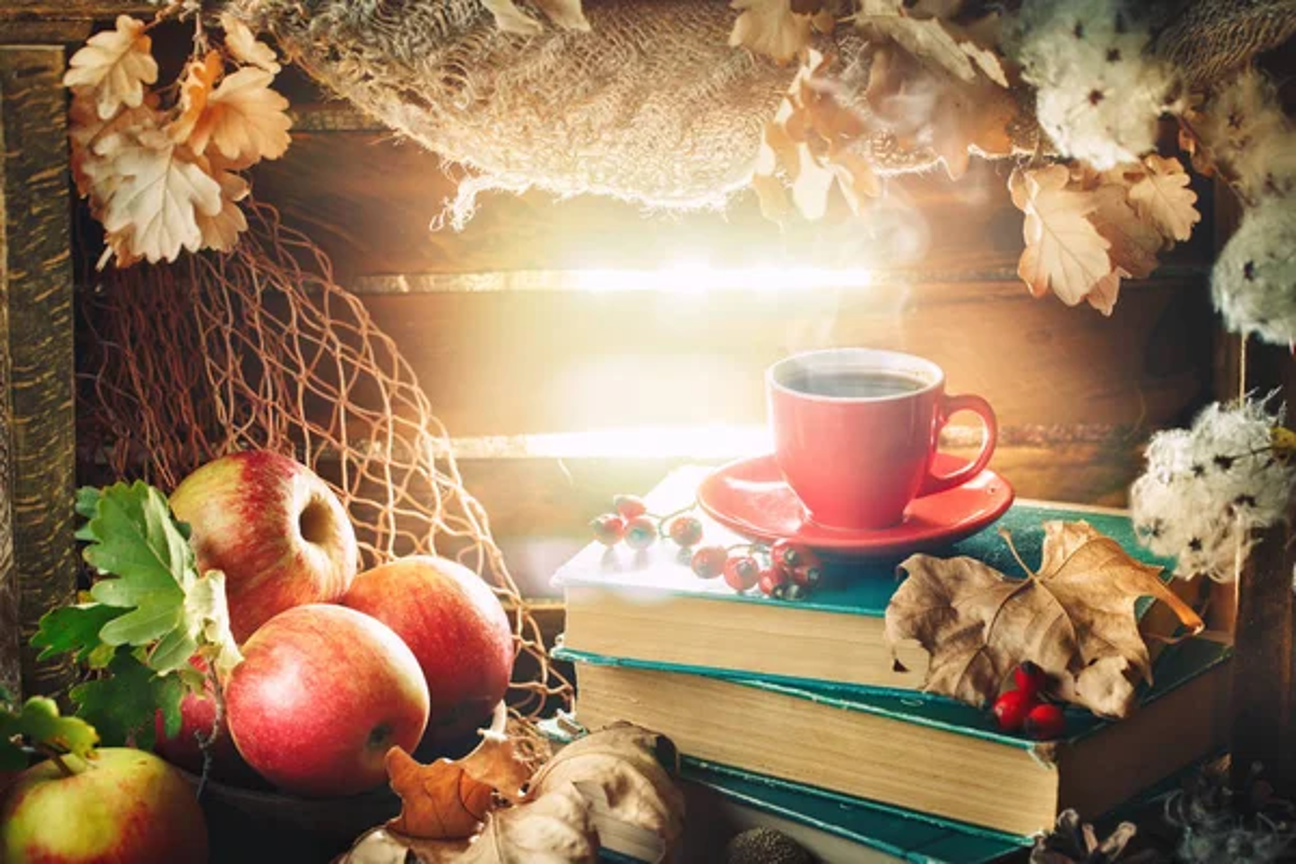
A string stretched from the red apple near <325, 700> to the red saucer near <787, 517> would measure 194 millimetres.
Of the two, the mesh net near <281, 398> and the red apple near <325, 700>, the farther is the mesh net.
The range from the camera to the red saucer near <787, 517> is 838 millimetres.
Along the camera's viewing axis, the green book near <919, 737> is 764 millimetres out.
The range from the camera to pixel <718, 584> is 809 millimetres.
